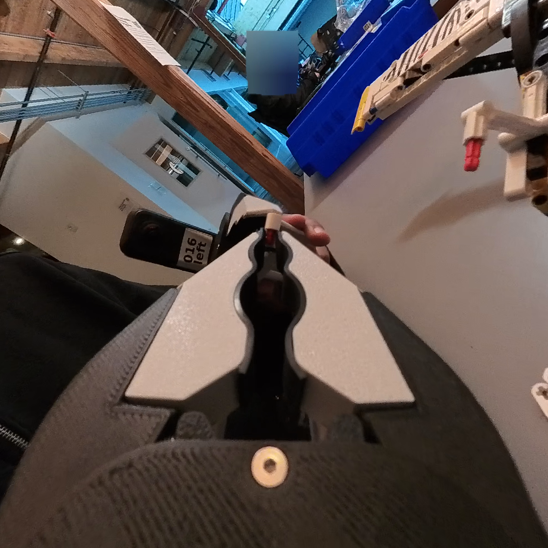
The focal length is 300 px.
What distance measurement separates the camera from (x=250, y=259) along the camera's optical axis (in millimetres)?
109

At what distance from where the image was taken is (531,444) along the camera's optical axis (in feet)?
0.395

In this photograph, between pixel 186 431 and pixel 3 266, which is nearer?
pixel 186 431

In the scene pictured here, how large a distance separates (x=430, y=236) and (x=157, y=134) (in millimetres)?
5482

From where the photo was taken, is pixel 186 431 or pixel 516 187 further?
pixel 516 187

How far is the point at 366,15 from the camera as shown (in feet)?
5.100

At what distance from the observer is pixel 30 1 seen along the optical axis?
9.630 ft

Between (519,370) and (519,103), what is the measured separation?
238 millimetres

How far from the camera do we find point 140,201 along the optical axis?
4090 mm

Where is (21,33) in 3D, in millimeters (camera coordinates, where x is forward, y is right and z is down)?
(3124, -2756, -2633)

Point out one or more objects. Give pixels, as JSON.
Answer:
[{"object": "small red pin", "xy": [269, 235]}]

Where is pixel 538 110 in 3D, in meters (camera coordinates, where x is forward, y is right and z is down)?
(0.125, 0.112, -0.070)

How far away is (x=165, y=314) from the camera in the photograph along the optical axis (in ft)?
0.281

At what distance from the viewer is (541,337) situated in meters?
0.138

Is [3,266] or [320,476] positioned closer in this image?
[320,476]

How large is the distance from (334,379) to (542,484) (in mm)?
105

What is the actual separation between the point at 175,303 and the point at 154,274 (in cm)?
455.5

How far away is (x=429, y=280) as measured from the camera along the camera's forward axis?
21.0 centimetres
